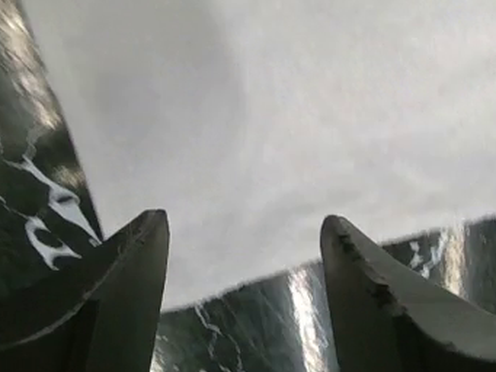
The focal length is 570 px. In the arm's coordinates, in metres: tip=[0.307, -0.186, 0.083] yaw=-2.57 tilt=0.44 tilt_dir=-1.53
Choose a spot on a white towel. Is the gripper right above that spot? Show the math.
White towel: at (405, 16)
Going straight down, the gripper lands at: (201, 115)
Error right in the image ≈ 0.075 m
Error up in the image ≈ 0.035 m
Image right, in the arm's axes = (cos(yaw), sin(yaw)) = (cos(-2.57), sin(-2.57)) = (-0.841, -0.541)
Image up, in the arm's axes = (-sin(yaw), cos(yaw)) = (0.541, -0.841)
Move = error right × image right + error up × image up = 0.075 × (-0.841, -0.541) + 0.035 × (0.541, -0.841) = (-0.044, -0.070) m
Goal = tip + move = (0.307, -0.186) + (-0.044, -0.070) = (0.263, -0.256) m
Distance to move = √((-0.044)² + (-0.070)²) = 0.083 m
Lined up (within 0.02 m)? 0.083 ≥ 0.02, so no
